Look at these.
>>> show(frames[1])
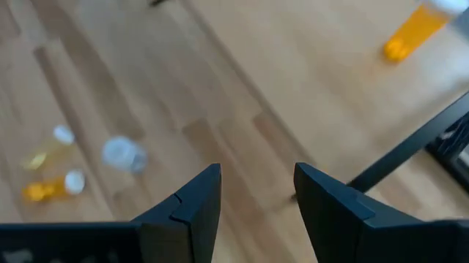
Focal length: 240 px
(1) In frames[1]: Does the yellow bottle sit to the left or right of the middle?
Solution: right
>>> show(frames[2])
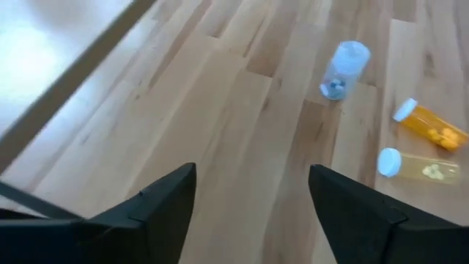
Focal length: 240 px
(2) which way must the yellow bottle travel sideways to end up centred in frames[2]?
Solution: left
